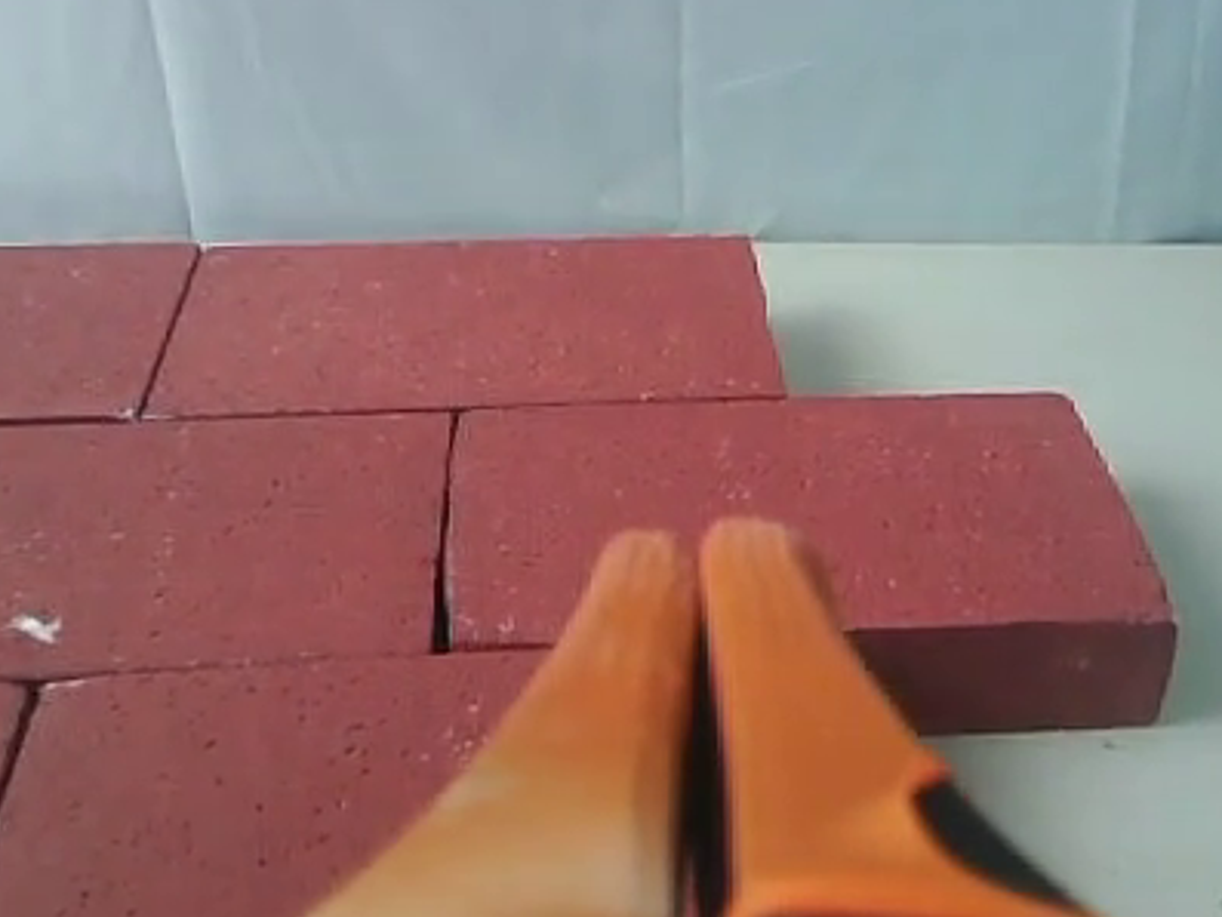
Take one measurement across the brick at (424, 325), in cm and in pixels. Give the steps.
Physical span ~ 23.1 cm
Endpoints: (177, 332), (765, 316)
Apparent span = sqrt((765 - 177)**2 + (332 - 316)**2) = 588 px
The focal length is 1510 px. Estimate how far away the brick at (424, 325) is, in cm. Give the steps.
Distance from the camera = focal length * physical span / apparent span = 1510 * 23.1 / 588 = 59.3 cm
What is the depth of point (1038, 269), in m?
0.748
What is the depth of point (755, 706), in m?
0.088
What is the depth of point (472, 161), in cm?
74.4
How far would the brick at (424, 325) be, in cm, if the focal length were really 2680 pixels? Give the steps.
Distance from the camera = focal length * physical span / apparent span = 2680 * 23.1 / 588 = 105.3 cm
